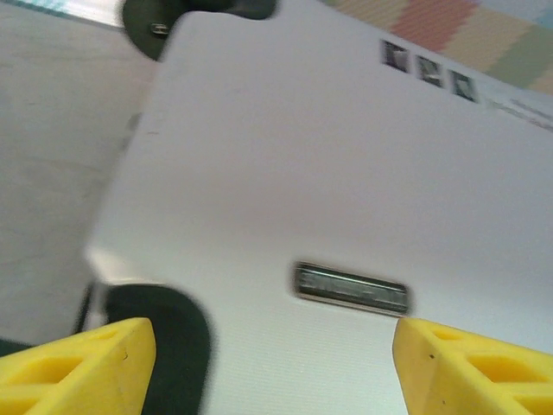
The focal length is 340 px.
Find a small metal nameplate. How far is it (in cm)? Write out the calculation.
Location: (350, 288)
Opposite edges: (348, 306), (355, 275)
Apparent size = √((355 - 348)² + (306 - 275)²) = 32 px
Physical size ≈ 1.4 cm
Distance from the camera = focal length × physical size / apparent size = 340 × 1.4 / 32 = 14.9 cm
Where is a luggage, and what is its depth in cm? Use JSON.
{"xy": [327, 156], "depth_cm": 17.1}
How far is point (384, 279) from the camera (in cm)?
14.9
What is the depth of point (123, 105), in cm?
41.8
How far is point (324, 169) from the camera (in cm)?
16.7
